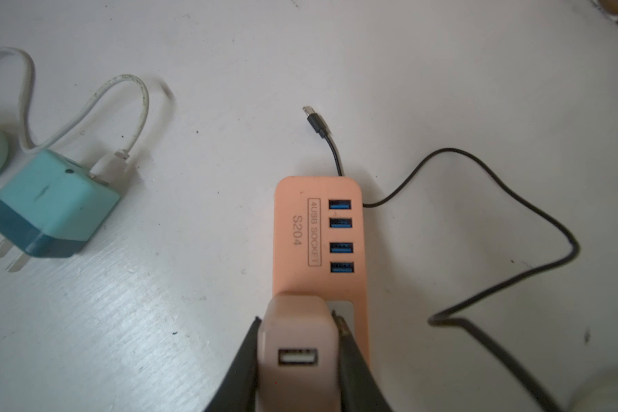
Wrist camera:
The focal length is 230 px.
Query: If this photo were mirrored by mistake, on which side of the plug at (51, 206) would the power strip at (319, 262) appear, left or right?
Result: left
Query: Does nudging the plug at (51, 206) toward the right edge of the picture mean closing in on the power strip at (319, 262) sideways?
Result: yes
